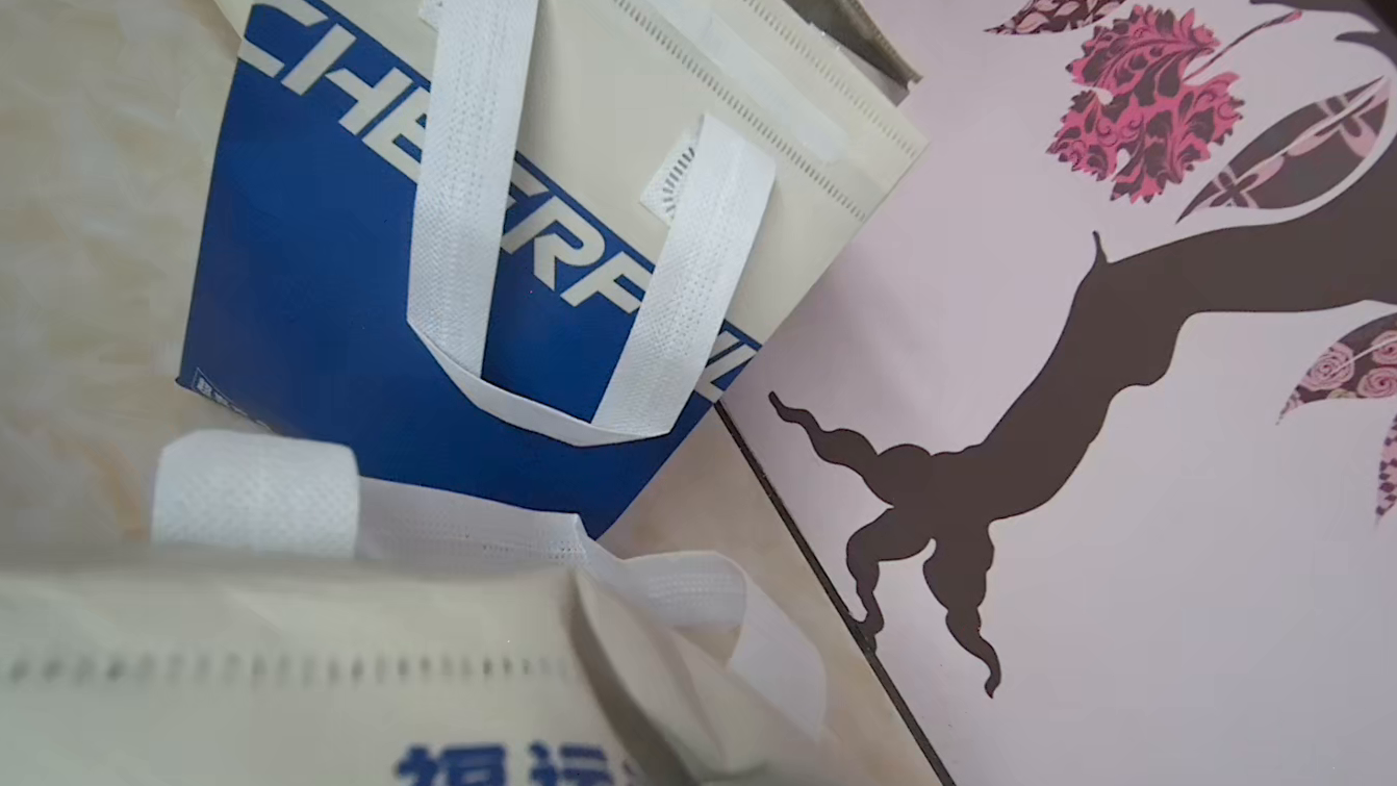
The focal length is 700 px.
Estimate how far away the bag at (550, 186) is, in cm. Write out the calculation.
True size ≈ 20.5 cm
Endpoints: (229, 105), (830, 258)
Size in the image = sqrt((830 - 229)^2 + (258 - 105)^2) = 620 px
Depth = focal length * true size / size in the image = 700 * 20.5 / 620 = 23.1 cm
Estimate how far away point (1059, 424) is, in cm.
42.2
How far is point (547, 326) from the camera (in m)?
0.26
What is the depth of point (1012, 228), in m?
0.41
